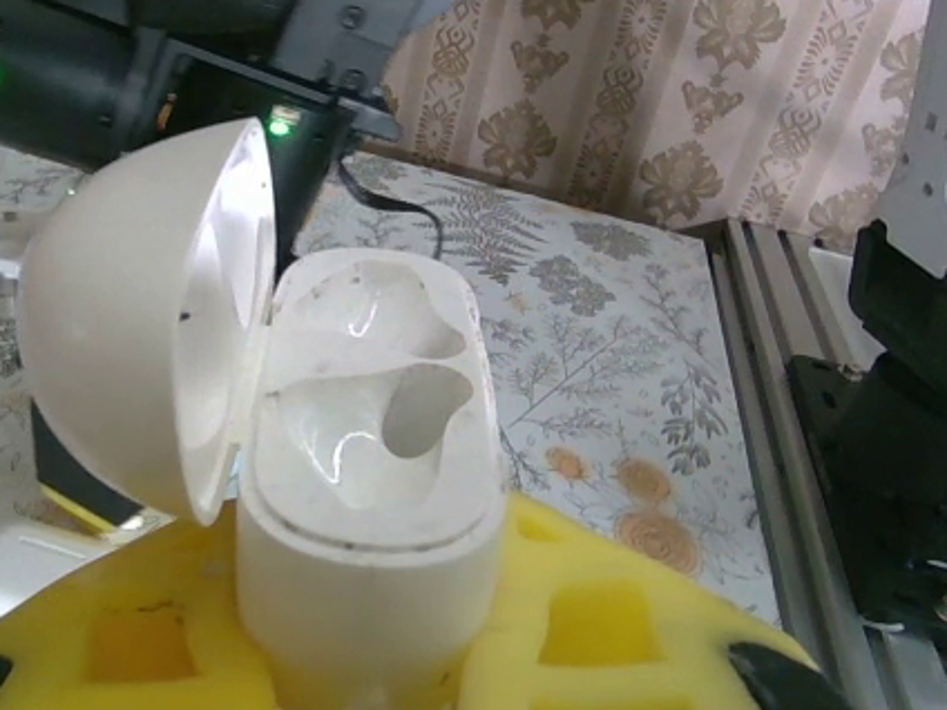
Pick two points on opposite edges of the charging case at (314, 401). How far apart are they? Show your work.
Physical size ≈ 3.5 cm
Endpoints: (180, 515), (462, 278)
Size in the image = √((462 − 180)² + (515 − 278)²) = 368 px
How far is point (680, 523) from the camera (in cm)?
41.0
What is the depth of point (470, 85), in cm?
74.2
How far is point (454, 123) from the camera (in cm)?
76.0
